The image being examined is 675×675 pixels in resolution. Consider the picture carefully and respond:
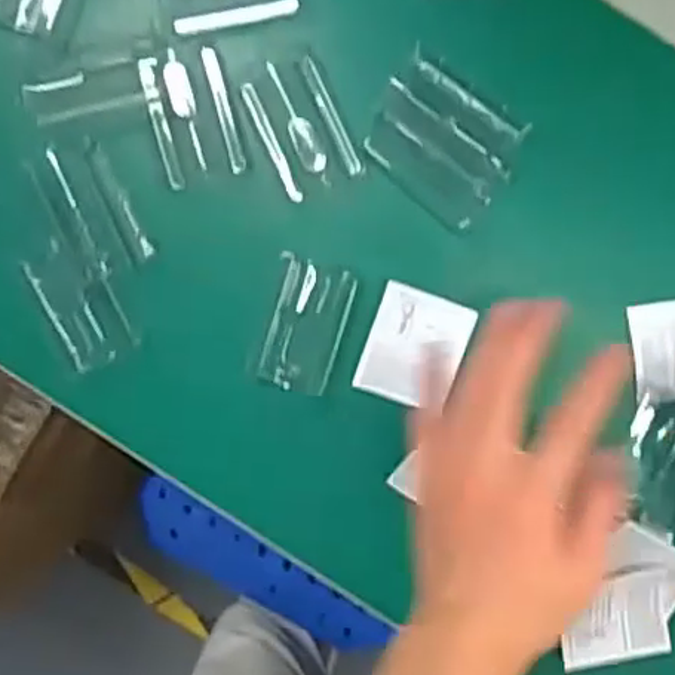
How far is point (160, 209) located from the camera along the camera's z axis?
0.496m

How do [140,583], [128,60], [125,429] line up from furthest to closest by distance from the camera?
[140,583], [125,429], [128,60]

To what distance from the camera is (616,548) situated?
0.491 metres

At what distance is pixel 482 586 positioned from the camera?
0.395 meters

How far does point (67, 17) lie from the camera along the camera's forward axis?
0.483m

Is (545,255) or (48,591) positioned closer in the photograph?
(545,255)

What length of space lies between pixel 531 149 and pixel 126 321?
0.247 m

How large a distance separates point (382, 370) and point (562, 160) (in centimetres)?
15.9

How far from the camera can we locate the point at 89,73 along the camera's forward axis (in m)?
0.478

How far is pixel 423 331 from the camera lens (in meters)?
0.502

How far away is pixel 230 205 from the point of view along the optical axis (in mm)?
499

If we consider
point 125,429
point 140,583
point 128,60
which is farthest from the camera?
point 140,583

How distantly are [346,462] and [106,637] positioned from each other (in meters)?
0.944

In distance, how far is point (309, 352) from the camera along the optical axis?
1.633ft

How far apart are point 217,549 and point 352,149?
465 millimetres

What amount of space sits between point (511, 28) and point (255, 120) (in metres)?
0.146

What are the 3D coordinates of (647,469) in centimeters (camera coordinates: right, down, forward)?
(16.8, 7.1, 49.0)

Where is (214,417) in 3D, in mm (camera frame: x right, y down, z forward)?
(-74, 48, 547)

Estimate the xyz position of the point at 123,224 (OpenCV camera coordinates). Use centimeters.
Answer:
(-11.5, -6.1, 49.3)

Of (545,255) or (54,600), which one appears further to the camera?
(54,600)

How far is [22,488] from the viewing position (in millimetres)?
741

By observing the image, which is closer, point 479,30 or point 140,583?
point 479,30

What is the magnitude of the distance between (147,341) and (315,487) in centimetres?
14.5
